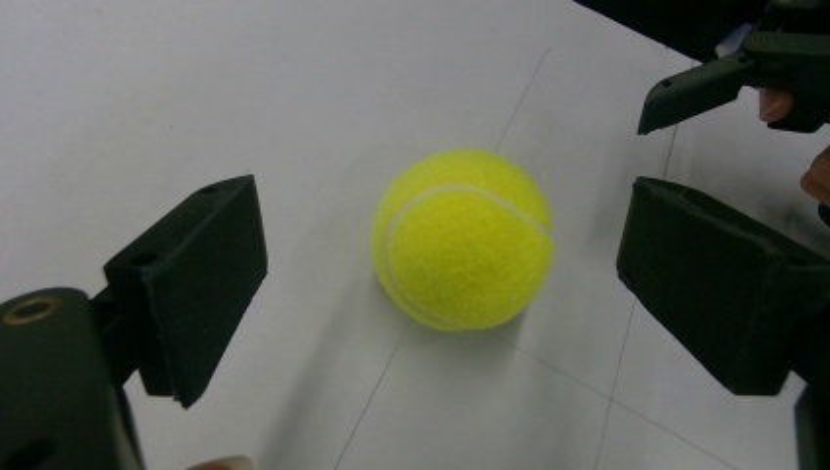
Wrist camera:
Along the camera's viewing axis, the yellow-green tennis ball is 131 mm out.
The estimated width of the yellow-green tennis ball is 59 mm.
